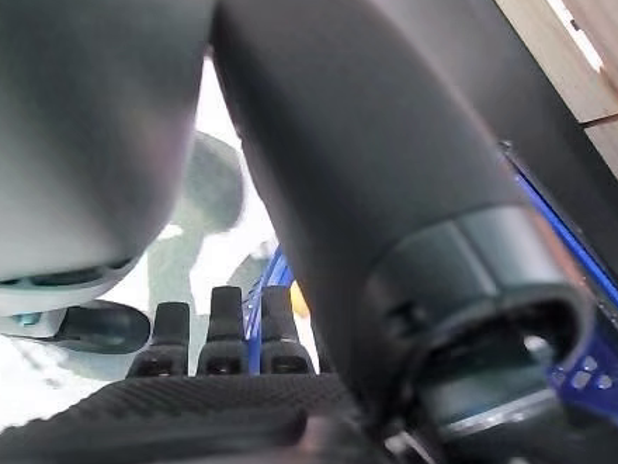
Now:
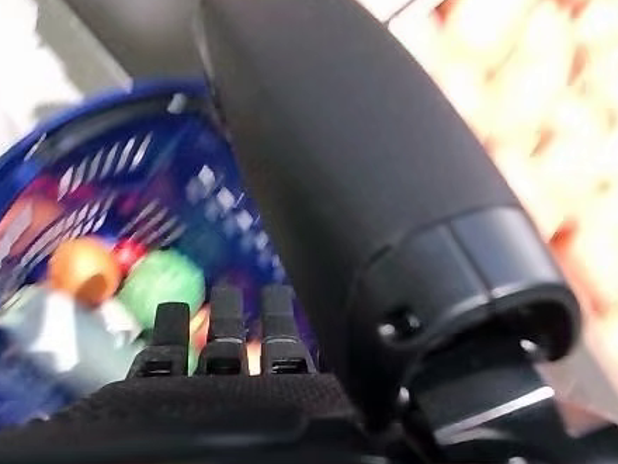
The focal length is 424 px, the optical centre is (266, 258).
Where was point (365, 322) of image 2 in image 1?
on the gripper
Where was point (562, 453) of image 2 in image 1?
on the gripper
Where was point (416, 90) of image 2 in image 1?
on the gripper
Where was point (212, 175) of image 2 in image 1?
hidden
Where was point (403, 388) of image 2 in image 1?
on the gripper
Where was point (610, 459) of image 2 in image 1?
on the gripper
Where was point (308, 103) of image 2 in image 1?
moved
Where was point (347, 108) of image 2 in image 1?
moved
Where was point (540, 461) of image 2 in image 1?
on the gripper
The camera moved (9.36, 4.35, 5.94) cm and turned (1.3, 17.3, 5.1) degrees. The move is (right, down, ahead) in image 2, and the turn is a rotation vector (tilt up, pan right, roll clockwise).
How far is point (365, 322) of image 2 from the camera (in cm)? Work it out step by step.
In image 1: it moves with the camera, so can't triangulate
Estimated depth ≈ 5.3 cm
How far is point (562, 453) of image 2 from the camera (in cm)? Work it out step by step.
In image 1: it moves with the camera, so can't triangulate
Estimated depth ≈ 5.3 cm
